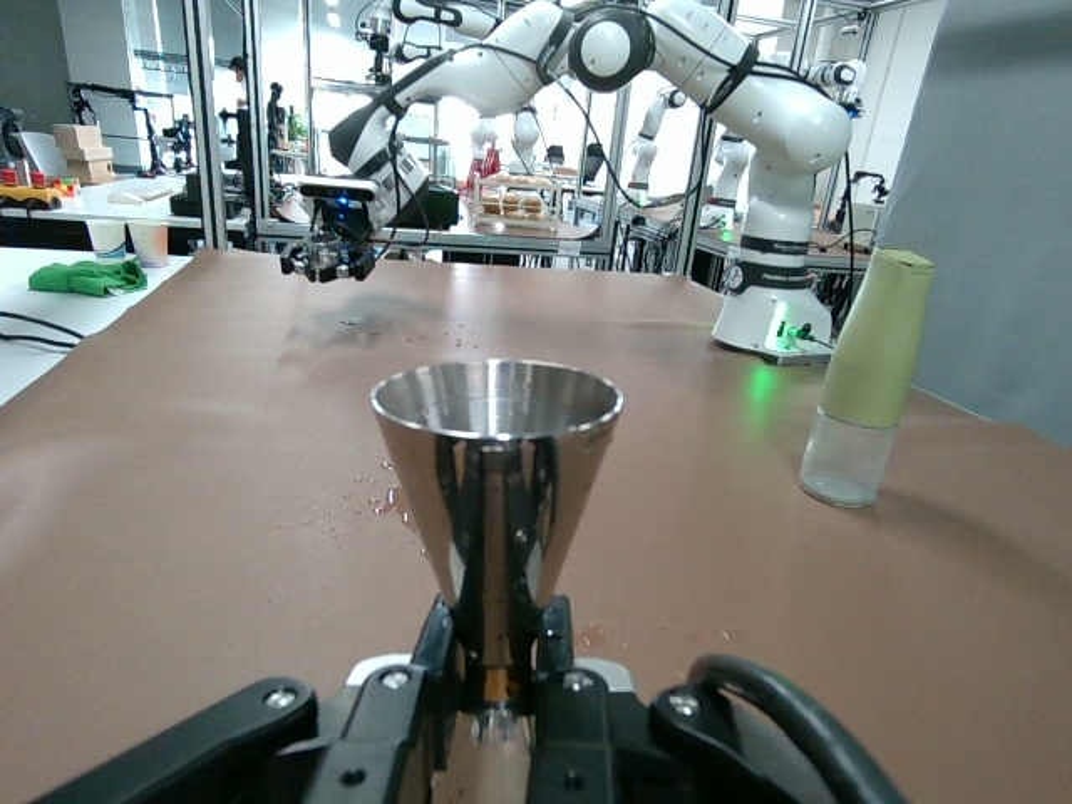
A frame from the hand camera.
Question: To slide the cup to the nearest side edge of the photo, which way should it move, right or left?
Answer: left

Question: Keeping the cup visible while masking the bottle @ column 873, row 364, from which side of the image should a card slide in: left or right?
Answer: right

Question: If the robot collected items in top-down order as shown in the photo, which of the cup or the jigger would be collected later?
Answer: the jigger

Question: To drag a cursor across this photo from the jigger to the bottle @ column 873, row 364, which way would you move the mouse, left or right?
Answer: right

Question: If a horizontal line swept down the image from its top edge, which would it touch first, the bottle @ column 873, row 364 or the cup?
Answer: the cup

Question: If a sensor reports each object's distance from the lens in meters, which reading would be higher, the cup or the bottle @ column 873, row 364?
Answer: the cup

